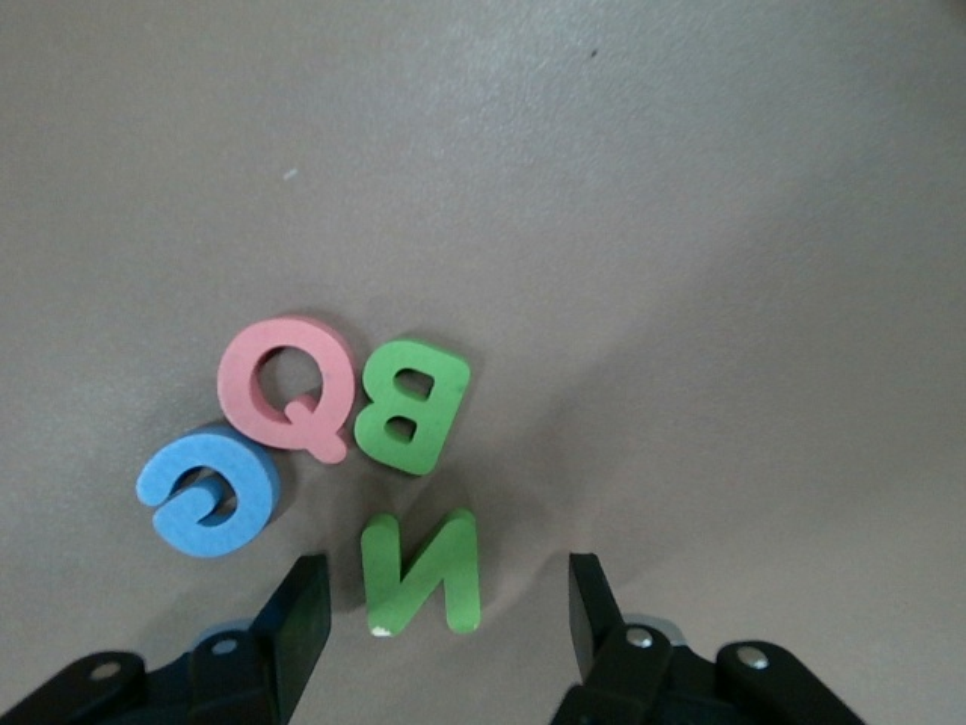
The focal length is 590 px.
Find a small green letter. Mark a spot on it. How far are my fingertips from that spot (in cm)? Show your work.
Where the fingertips would meet: pixel (447, 577), depth ≈ 16.4 cm
Small green letter: pixel (447, 559), depth ≈ 15.0 cm
Forward = object depth - fingertip depth = 15.0 - 16.4 = -1.4 cm
Right of the fingertips ≈ 0.1 cm
Down from the fingertips ≈ -1.0 cm
Distance = sqrt(forward^2 + right^2 + down^2) = sqrt((-1.4)^2 + 0.1^2 + (-1.0)^2) = 1.7 cm
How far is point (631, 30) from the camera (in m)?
0.143
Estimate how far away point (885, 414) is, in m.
0.161
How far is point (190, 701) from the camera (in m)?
0.094
